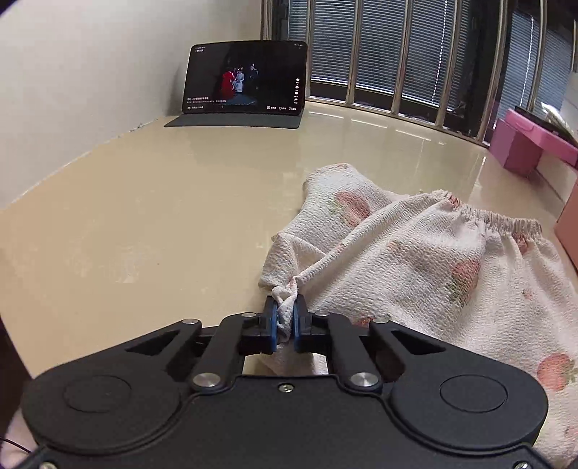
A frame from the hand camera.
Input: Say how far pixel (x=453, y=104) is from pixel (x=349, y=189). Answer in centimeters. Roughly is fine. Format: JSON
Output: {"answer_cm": 67}
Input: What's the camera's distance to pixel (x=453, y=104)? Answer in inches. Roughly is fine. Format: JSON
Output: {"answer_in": 23}
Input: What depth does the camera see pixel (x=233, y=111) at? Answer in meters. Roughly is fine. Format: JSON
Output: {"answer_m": 0.55}
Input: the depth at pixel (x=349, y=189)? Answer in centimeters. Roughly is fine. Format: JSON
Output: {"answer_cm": 21}
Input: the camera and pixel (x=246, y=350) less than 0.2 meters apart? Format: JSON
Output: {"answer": true}
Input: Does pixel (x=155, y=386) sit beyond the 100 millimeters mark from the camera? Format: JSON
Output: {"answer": false}
